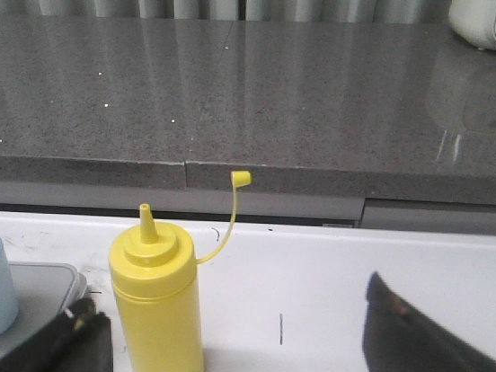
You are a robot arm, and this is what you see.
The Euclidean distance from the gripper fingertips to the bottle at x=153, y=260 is 18.3 cm.
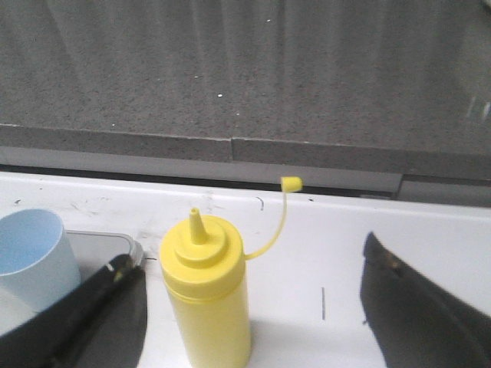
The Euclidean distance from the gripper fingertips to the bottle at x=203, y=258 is 13.9 cm.
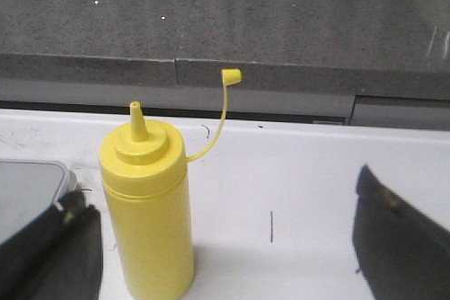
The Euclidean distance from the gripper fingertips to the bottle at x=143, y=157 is 18.0 cm.
